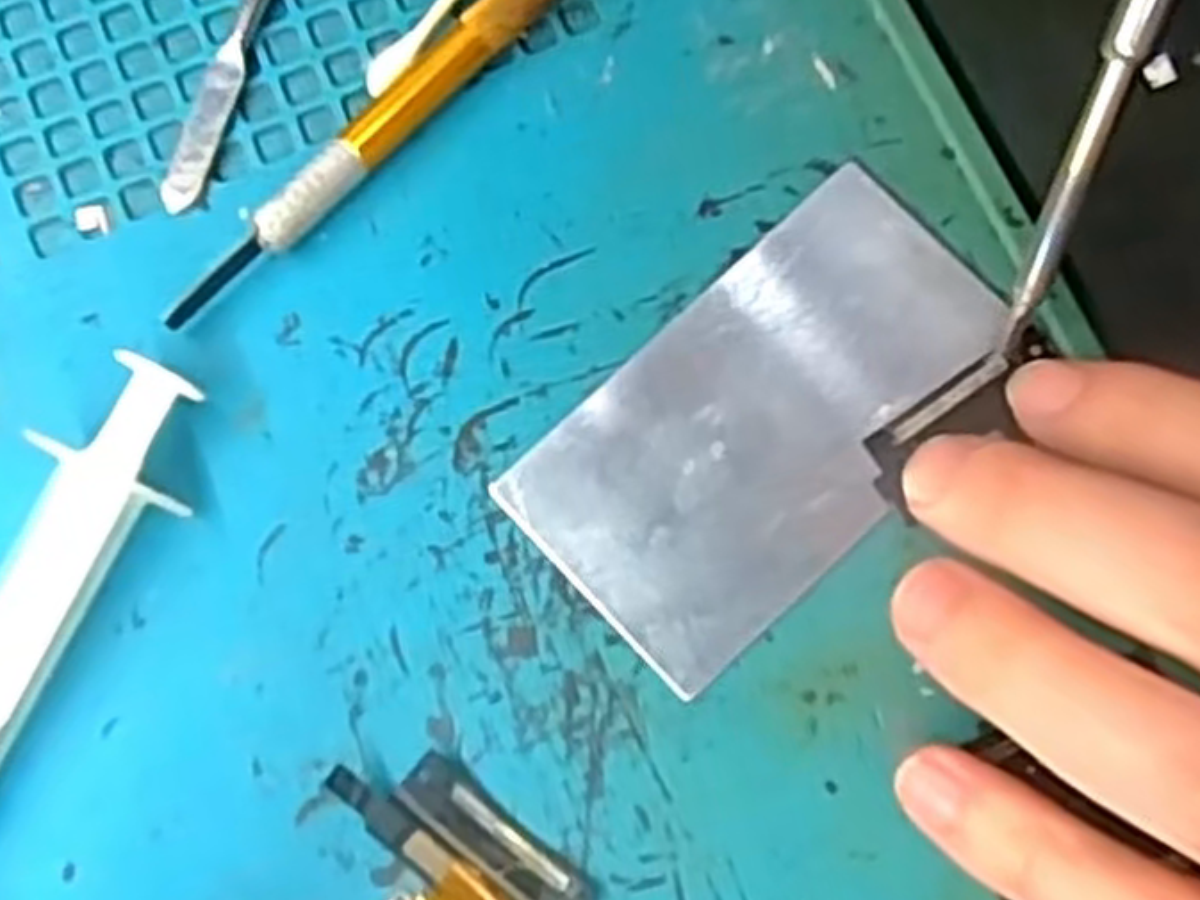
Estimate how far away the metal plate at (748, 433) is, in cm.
21.1
